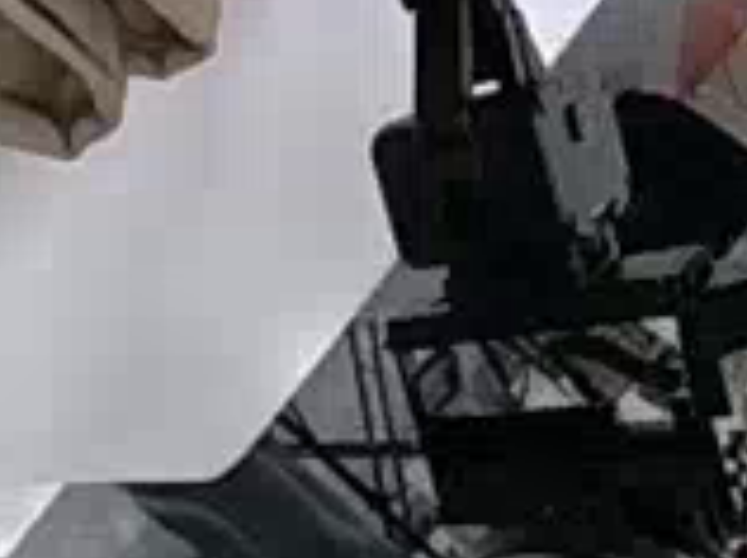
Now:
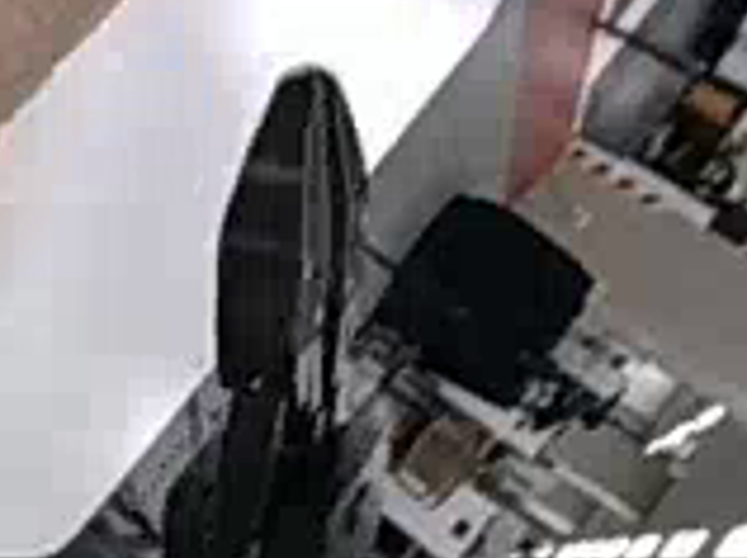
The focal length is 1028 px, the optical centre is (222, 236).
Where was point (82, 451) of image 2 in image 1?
[250, 375]
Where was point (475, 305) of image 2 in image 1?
[643, 206]
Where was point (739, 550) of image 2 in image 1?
out of view
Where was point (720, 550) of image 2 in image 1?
out of view
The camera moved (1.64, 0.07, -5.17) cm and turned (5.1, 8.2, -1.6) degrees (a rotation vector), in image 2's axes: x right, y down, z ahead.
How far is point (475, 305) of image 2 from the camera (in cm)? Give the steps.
Same point in image 1: (643, 206)
Lens distortion: small
Without the rotation = (643, 206) rotated by (-5.1, -8.2, 1.6) degrees = (480, 306)
Disparity in x = 480 - 475 = 5 px, too small to triangulate
Depth by eye ≈ 473.2 cm
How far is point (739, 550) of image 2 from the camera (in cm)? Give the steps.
Same point in image 1: out of view, so can't triangulate
Depth by eye ≈ 583.7 cm
